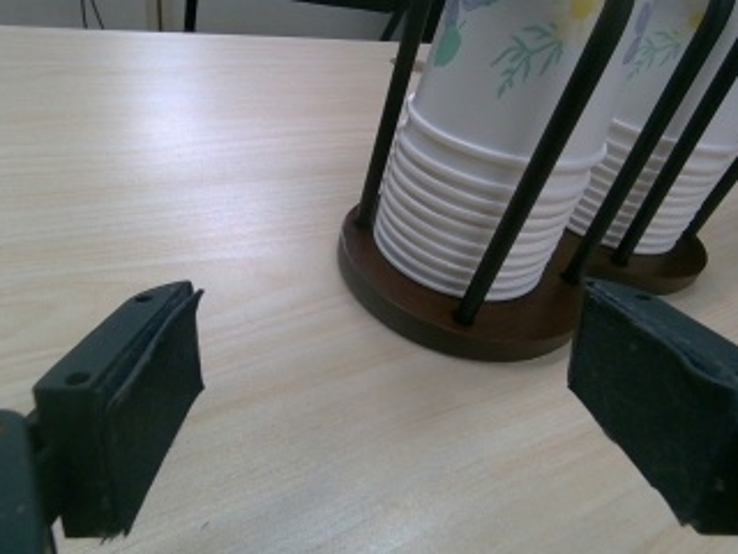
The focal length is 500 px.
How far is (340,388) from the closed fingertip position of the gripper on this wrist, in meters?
0.057

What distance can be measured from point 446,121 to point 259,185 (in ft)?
0.399

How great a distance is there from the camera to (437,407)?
16.4 centimetres

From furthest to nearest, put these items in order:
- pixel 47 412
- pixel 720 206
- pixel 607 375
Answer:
pixel 720 206, pixel 607 375, pixel 47 412

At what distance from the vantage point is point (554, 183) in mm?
165

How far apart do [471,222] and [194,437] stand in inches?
4.34

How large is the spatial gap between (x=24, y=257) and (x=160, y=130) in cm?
13.0

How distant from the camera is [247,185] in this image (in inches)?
9.90

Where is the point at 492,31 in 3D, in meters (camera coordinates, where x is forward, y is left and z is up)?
(0.146, -0.035, 0.071)

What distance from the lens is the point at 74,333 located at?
0.155 meters

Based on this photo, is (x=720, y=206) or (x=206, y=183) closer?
(x=206, y=183)

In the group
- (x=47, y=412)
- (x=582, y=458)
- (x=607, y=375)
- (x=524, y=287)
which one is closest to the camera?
(x=47, y=412)

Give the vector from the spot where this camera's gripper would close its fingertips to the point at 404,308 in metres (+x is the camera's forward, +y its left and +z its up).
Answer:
(0.066, -0.010, -0.004)

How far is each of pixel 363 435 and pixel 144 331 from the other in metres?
0.093

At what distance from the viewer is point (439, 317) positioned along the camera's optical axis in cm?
18.0

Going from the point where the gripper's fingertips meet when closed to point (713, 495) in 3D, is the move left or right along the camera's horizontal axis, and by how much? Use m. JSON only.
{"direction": "right", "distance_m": 0.043}

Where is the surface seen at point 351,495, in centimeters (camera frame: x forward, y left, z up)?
(13.4, 0.5, -5.9)

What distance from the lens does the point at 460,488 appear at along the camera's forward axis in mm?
143

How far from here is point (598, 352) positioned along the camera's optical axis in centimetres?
9.1

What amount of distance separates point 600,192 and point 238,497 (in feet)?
0.662

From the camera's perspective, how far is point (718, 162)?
230mm

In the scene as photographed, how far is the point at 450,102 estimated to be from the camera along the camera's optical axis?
161mm

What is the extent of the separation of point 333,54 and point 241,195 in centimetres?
29.4

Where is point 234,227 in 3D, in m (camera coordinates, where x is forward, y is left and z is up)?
(0.220, 0.060, 0.022)

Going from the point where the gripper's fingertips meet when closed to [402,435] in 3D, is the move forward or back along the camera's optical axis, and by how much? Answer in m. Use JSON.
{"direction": "forward", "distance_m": 0.039}

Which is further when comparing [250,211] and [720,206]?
[720,206]

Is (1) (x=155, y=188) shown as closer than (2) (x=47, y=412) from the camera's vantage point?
No
